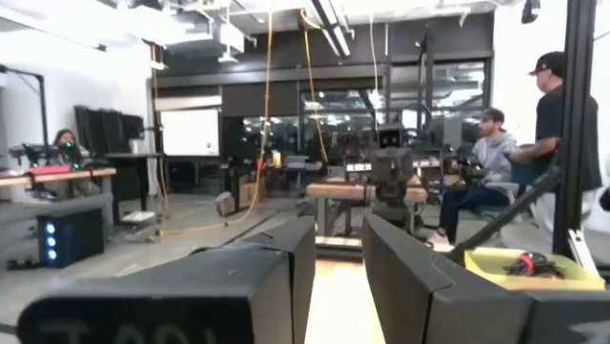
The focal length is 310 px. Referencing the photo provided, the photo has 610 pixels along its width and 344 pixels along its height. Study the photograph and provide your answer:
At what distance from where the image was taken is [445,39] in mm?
4465

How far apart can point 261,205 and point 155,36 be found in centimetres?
304.3

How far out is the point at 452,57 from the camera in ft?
14.443

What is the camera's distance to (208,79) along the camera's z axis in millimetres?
5312

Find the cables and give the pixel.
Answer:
(526, 261)

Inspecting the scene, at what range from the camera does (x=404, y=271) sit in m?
0.067

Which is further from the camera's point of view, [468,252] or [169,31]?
[169,31]

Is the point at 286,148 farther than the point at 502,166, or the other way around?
the point at 286,148

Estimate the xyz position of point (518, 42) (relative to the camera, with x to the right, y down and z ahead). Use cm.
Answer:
(276.2, -167.0, 396.9)

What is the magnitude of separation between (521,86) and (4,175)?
5.879m

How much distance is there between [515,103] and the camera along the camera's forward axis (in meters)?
3.927

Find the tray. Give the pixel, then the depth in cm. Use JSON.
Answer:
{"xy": [496, 259], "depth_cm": 62.2}

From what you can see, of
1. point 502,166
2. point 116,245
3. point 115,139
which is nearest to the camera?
point 502,166

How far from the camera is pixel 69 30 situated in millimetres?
4523

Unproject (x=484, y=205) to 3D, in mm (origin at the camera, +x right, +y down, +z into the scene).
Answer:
(1543, 284, 2631)

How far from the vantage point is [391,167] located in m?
0.568

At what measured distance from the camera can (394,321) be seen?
74 mm

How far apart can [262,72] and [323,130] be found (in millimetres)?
1435

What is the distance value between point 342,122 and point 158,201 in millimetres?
3348
